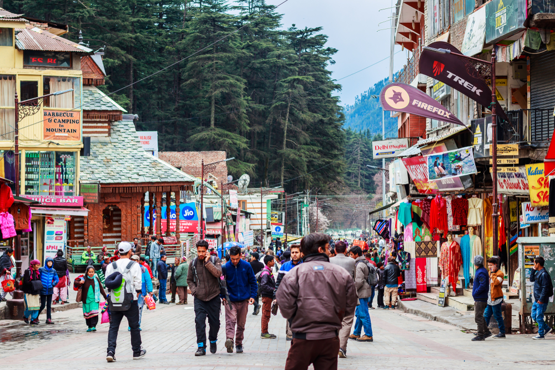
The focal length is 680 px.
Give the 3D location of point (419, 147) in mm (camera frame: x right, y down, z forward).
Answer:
(5734, -1504, 27328)

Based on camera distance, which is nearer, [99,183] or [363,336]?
[363,336]

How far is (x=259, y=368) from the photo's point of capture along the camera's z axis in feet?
30.1

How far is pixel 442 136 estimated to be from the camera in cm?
2312

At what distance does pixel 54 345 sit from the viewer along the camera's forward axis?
1270 centimetres

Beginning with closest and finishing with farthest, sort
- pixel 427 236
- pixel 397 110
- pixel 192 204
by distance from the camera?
pixel 397 110, pixel 427 236, pixel 192 204

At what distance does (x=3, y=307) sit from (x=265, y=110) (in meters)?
60.5

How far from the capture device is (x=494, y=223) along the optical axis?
52.4ft

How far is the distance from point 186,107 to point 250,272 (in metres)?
62.1

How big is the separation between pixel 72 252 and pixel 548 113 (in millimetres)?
23805

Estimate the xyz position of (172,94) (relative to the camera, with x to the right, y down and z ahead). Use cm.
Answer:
(-1122, -971, 7250)

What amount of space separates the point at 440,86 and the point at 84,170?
18.5m

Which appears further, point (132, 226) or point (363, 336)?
point (132, 226)

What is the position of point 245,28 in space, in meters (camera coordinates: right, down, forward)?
(-3.62, -17.49, 75.25)

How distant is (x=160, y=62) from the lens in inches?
2736

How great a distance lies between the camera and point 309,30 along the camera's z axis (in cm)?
7981

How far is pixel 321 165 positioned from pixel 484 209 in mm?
54682

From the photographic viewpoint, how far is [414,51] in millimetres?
34469

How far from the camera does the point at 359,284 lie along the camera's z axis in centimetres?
1209

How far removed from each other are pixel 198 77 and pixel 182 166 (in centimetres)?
1467

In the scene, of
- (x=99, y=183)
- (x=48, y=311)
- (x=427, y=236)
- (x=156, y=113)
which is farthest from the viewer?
(x=156, y=113)

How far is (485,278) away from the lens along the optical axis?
13219 millimetres

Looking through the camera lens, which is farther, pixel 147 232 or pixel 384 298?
pixel 147 232
